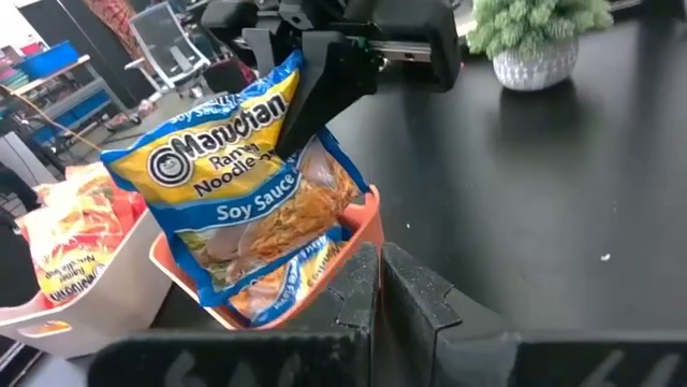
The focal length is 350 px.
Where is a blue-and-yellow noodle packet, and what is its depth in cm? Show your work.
Location: (244, 204)
Endpoints: (169, 245), (343, 153)
Size in pixels = √((343 − 169)² + (245 − 153)²) = 197 px
Actual size ≈ 12.5 cm
Distance = focal length × actual size / size in pixels = 350 × 12.5 / 197 = 22.2 cm
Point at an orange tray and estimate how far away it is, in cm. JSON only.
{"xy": [361, 219], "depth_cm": 26.2}
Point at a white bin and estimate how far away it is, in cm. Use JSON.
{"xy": [113, 311], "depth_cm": 32.9}
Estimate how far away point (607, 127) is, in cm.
34.1
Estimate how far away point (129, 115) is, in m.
4.698
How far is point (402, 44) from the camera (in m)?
0.202
